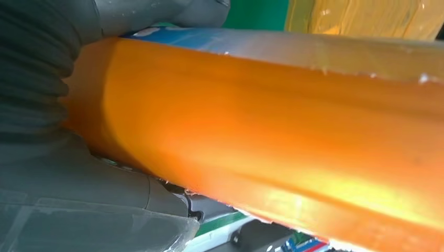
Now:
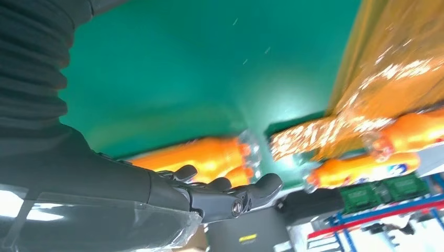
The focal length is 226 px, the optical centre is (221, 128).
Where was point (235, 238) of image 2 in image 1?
out of view
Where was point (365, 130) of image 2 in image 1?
hidden
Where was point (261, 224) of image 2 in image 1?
out of view
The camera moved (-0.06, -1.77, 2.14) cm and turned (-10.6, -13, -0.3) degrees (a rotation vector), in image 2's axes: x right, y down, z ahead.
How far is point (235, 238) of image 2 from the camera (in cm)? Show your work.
Match in image 1: out of view, so can't triangulate
Depth by eye ≈ 97.9 cm
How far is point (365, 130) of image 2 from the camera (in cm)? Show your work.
Match in image 1: hidden, so can't triangulate
Depth by eye ≈ 47.8 cm
